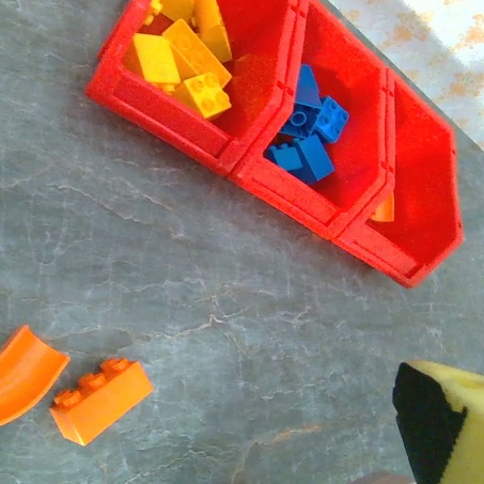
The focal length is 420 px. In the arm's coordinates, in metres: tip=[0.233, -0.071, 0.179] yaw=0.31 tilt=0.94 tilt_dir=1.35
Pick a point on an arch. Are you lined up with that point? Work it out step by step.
Arch: pixel (15, 377)
Going straight down, the gripper lands at: (16, 374)
Offset right in the picture ≈ 0.000 m
Offset up in the picture ≈ -0.001 m
Picture right, in the arm's axes = (cos(yaw), sin(yaw)) = (cos(0.31), sin(0.31)) = (0.952, 0.305)
Picture up, in the arm's axes = (-sin(yaw), cos(yaw)) = (-0.305, 0.952)
Move = offset right * picture right + offset up * picture up = 0.000 * (0.952, 0.305) + (-0.001) * (-0.305, 0.952) = (0.000, -0.001) m
Goal = tip + move = (0.233, -0.071) + (0.000, -0.001) = (0.233, -0.072) m
Length of the move = sqrt(0.000^2 + (-0.001)^2) = 0.001 m
Lined up (within 0.02 m)? 0.001 < 0.02, so yes
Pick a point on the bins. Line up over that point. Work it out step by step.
Bins: pixel (165, 121)
Going straight down, the gripper lands at: (16, 374)
Offset right in the picture ≈ 0.076 m
Offset up in the picture ≈ 0.167 m
Picture right, in the arm's axes = (cos(yaw), sin(yaw)) = (cos(0.31), sin(0.31)) = (0.952, 0.305)
Picture up, in the arm's axes = (-sin(yaw), cos(yaw)) = (-0.305, 0.952)
Move = offset right * picture right + offset up * picture up = 0.076 * (0.952, 0.305) + 0.167 * (-0.305, 0.952) = (0.021, 0.182) m
Goal = tip + move = (0.233, -0.071) + (0.021, 0.182) = (0.254, 0.111) m
Length of the move = sqrt(0.021^2 + 0.182^2) = 0.183 m
Lined up before moving (within 0.02 m)? 0.183 >= 0.02, so no
